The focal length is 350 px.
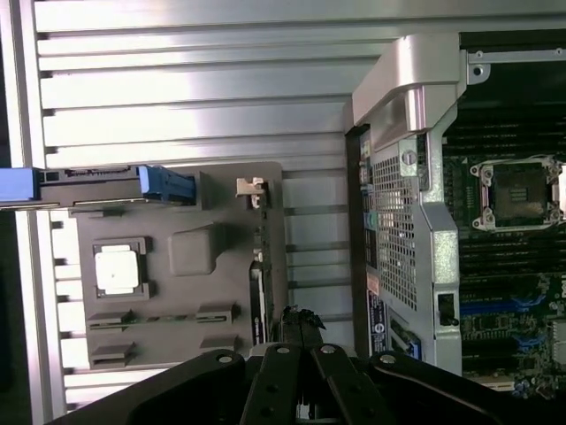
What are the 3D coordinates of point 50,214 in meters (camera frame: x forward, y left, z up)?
(0.371, 0.249, 0.002)

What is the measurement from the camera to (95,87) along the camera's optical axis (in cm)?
36.8

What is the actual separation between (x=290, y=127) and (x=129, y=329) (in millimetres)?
275

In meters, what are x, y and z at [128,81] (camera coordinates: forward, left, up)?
(0.368, 0.164, 0.144)

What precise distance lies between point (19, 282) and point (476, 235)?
1.631 ft

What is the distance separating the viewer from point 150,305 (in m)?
0.368

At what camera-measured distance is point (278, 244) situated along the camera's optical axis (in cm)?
37.1

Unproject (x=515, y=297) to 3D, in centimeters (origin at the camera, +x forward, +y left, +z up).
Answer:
(36.4, -24.6, -8.6)

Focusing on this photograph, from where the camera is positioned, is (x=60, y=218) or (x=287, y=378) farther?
(x=60, y=218)

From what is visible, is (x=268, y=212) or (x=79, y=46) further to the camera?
(x=79, y=46)

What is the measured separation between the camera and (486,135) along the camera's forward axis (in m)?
0.358

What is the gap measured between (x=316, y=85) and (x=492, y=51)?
192 millimetres

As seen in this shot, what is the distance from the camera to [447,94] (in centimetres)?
21.0

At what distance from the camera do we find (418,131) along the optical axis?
22.0 centimetres

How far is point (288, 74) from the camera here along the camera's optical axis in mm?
372

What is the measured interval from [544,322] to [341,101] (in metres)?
0.321

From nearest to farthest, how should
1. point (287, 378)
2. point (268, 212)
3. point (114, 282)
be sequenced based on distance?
1. point (287, 378)
2. point (268, 212)
3. point (114, 282)

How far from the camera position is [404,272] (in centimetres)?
25.8

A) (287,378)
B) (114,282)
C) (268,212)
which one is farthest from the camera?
(114,282)

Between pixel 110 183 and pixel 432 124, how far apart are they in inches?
7.95

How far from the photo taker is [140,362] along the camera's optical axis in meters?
0.369

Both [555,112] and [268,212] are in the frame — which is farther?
[555,112]

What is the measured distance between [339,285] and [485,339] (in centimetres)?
16.4
